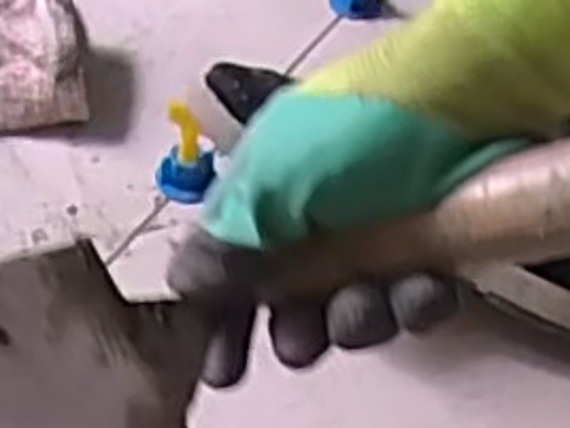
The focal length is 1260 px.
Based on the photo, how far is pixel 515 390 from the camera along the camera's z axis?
61.2 cm

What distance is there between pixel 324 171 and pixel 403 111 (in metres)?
0.029

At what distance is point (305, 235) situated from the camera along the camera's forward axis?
395mm

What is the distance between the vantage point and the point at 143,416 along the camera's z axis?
0.418m

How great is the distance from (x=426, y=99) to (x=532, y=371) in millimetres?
278

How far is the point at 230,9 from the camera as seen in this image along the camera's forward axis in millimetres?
785

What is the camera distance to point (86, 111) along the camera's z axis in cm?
69.2

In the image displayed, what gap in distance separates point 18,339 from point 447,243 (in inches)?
5.99

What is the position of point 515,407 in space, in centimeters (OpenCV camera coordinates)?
(10.9, 9.2, 60.5)

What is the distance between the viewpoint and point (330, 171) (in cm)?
37.7

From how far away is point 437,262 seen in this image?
0.391m

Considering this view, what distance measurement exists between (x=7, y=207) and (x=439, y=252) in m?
0.327

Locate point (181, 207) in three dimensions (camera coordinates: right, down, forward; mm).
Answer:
(-55, -3, 669)

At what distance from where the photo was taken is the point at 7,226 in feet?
2.122

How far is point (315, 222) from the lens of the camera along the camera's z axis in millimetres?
388

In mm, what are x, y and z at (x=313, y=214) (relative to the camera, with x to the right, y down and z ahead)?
(9, 0, 385)
